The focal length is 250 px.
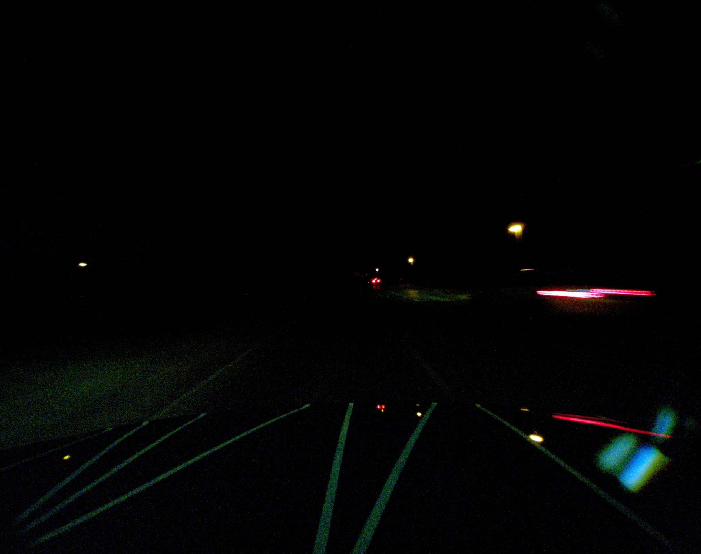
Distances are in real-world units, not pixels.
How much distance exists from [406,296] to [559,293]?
587 inches

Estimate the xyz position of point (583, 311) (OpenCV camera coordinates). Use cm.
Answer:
(492, 67, 523)

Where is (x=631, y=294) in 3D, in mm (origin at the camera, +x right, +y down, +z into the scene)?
(5446, 289, 4789)

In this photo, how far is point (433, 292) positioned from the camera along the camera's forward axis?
2336 centimetres

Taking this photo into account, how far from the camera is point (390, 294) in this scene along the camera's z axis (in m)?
23.8

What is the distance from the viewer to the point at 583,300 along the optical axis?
17.4 ft

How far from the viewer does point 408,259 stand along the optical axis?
163 ft

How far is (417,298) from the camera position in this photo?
18.5 m

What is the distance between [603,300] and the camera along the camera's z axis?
16.2 ft

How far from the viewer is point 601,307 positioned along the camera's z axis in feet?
16.4

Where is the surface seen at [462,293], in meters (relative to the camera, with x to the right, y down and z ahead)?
(8.75, 1.13, 19.48)

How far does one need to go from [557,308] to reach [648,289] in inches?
58.1

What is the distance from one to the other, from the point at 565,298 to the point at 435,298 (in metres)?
12.3

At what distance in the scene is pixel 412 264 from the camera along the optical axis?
134 ft

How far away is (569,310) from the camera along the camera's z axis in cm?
558
